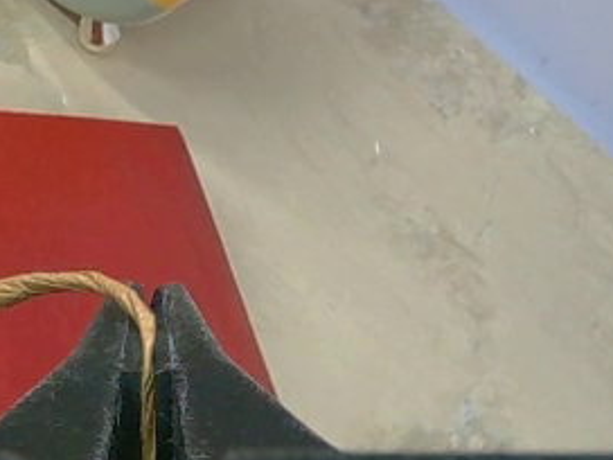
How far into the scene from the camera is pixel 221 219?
50.9 centimetres

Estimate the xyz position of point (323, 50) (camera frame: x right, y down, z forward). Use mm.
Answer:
(10, -119, 595)

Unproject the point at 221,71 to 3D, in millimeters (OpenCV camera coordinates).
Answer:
(-53, -99, 548)

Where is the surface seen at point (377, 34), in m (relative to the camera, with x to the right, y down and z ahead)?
(0.047, -0.135, 0.624)

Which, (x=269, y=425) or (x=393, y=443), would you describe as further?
(x=393, y=443)

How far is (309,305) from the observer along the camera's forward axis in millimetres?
520

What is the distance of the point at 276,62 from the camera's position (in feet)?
1.874

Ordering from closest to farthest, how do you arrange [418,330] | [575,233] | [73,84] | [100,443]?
[100,443]
[73,84]
[418,330]
[575,233]

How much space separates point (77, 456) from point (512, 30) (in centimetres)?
64.1

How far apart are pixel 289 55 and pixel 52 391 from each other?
1.648 feet

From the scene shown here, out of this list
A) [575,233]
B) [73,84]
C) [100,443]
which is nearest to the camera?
[100,443]

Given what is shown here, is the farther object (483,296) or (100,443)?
(483,296)

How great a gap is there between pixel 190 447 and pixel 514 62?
0.639 meters

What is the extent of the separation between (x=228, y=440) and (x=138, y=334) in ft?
0.120

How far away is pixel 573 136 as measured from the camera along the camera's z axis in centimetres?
68.5

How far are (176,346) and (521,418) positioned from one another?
1.604ft

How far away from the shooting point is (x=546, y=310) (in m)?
0.609

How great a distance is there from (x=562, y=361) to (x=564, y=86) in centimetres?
20.9

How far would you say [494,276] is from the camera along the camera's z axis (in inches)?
23.56

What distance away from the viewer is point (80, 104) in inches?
19.27

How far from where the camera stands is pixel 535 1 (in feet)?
2.133

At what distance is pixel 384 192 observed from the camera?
1.894 ft
